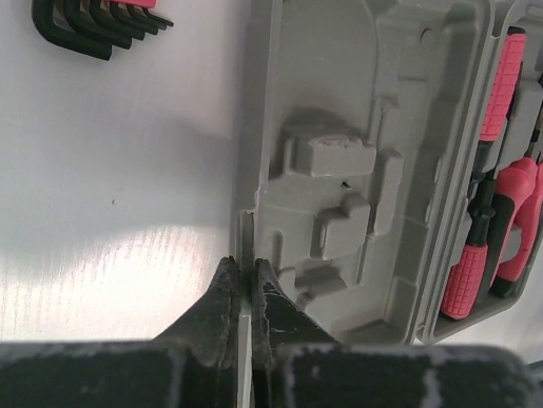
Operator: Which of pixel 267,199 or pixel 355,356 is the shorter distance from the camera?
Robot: pixel 355,356
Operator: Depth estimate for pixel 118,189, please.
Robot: 0.144 meters
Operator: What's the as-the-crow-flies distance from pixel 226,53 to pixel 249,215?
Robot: 0.061 meters
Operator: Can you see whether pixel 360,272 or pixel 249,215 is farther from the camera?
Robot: pixel 360,272
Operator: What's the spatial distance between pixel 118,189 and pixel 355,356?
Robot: 0.128 meters
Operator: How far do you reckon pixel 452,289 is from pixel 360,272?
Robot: 0.084 meters
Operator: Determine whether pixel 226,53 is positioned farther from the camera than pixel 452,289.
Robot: no
